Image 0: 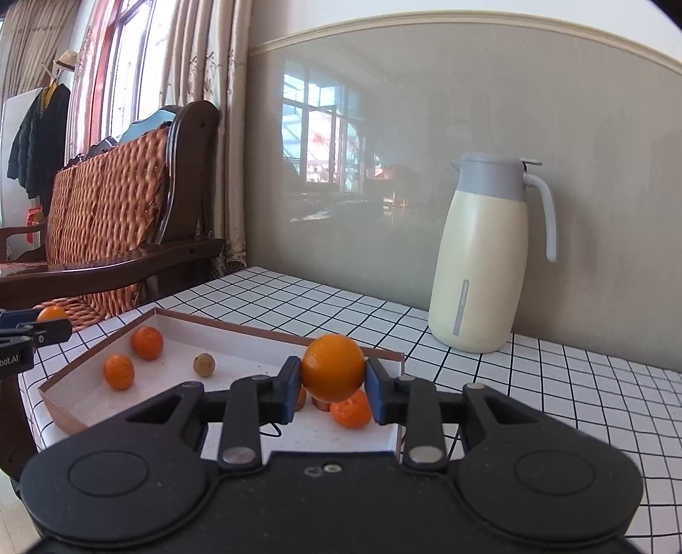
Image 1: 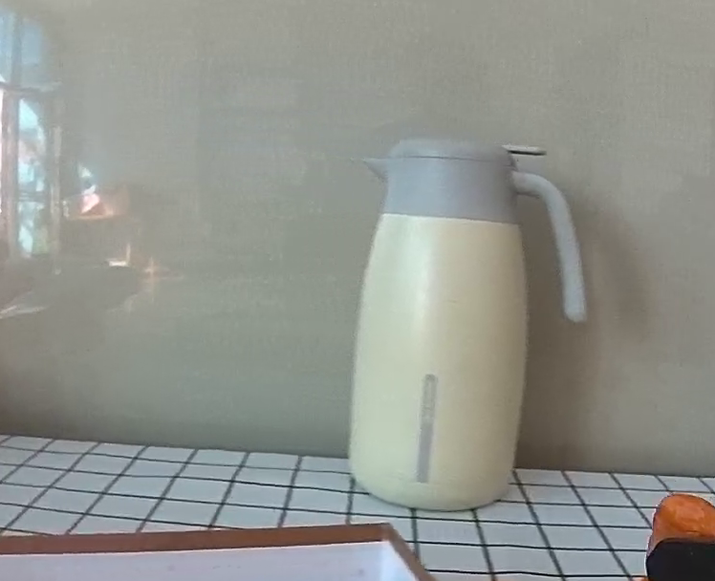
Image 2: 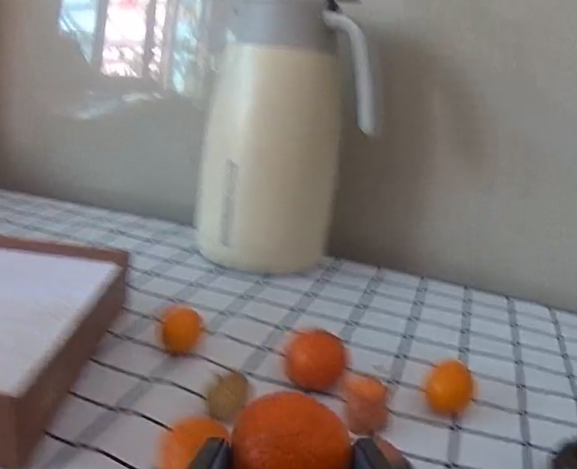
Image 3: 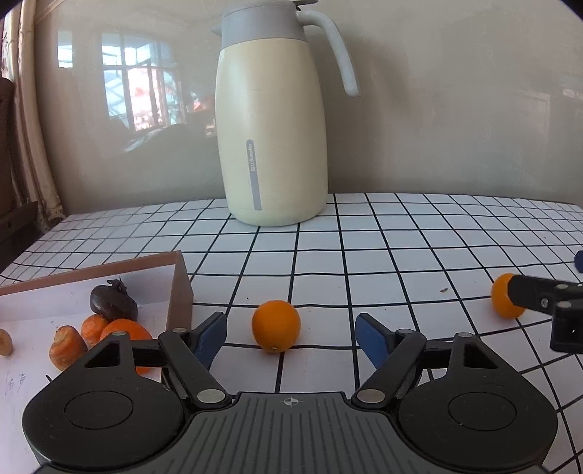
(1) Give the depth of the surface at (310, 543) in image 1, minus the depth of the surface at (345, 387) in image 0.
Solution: 24.0 centimetres.
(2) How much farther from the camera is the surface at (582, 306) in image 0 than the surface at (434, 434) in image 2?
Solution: 8.9 centimetres.
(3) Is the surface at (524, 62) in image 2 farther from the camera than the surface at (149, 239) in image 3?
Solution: Yep.
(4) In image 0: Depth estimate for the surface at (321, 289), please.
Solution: 62.4 centimetres.
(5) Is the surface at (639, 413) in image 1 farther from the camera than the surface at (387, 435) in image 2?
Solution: Yep.
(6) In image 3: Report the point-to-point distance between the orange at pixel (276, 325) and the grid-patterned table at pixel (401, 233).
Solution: 19.7 centimetres.
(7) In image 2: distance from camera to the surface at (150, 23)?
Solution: 68.9 centimetres.
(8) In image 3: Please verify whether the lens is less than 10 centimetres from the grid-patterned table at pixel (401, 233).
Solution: Nope.
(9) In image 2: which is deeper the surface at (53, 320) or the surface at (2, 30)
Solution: The surface at (2, 30).
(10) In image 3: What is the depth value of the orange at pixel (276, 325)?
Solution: 16.1 centimetres.
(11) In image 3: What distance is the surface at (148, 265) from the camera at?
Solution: 19.1 centimetres.
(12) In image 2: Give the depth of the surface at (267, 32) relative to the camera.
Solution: 50.8 centimetres.
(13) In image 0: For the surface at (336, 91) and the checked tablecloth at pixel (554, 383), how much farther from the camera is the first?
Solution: 22.4 centimetres.
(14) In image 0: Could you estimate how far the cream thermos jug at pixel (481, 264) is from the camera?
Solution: 37.8 centimetres.
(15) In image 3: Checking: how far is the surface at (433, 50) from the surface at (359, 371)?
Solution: 45.3 centimetres.
